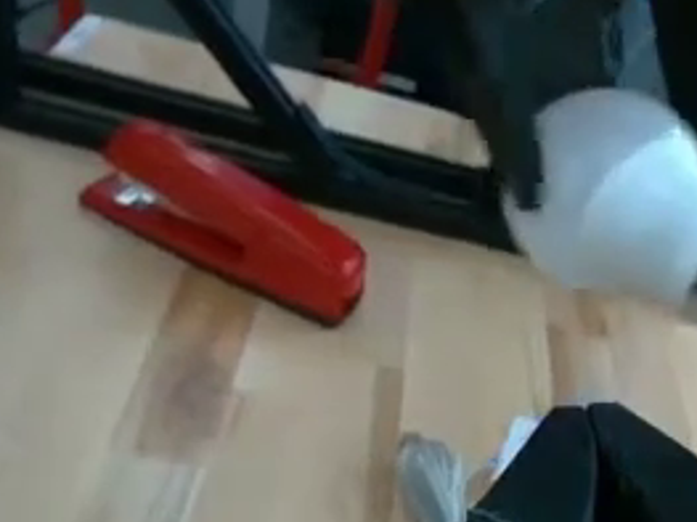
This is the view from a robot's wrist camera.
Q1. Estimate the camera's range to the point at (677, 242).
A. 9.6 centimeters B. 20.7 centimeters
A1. B.

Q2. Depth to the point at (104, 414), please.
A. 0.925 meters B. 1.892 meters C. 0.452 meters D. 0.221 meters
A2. C.

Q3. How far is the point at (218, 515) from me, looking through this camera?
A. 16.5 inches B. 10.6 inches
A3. A.

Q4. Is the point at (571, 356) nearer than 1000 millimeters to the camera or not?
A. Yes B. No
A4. A.

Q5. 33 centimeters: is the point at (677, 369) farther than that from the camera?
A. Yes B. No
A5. A.

